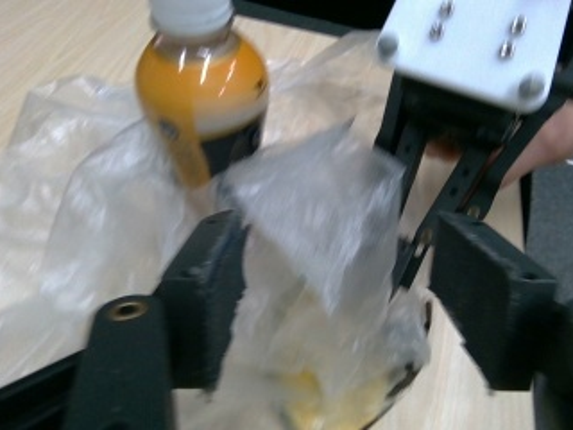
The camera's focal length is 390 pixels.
Looking through the camera, the spot at pixel (158, 160) is about 22.4 cm away.
Looking through the camera, the spot at pixel (76, 119) is about 27.5 cm away.
Looking through the camera, the spot at pixel (113, 396) is about 5.3 cm away.
Looking through the camera, the spot at pixel (65, 346) is about 22.3 cm away.
Looking through the camera, the spot at pixel (274, 63) is about 36.2 cm away.
Looking through the camera, the spot at pixel (401, 287) is about 19.0 cm away.
The direct distance between the spot at pixel (76, 119) and the spot at pixel (113, 396) works out to 26.9 cm.
The direct distance between the spot at pixel (401, 287) and the spot at pixel (65, 346) works out to 18.8 cm.
